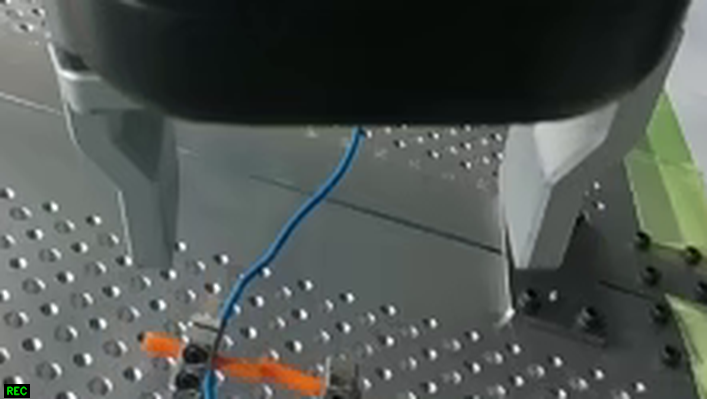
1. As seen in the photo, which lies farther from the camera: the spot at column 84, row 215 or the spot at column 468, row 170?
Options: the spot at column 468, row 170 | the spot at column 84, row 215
the spot at column 468, row 170
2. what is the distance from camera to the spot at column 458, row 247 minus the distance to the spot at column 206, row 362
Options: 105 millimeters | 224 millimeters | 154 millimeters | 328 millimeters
328 millimeters
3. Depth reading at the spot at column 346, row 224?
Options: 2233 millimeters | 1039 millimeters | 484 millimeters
484 millimeters
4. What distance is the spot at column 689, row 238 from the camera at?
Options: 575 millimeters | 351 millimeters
575 millimeters
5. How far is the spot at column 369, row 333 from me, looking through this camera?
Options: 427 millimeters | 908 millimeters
427 millimeters
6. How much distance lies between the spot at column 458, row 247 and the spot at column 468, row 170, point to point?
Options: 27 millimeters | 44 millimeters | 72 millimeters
72 millimeters
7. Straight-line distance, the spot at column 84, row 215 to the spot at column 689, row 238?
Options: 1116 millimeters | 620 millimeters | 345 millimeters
345 millimeters
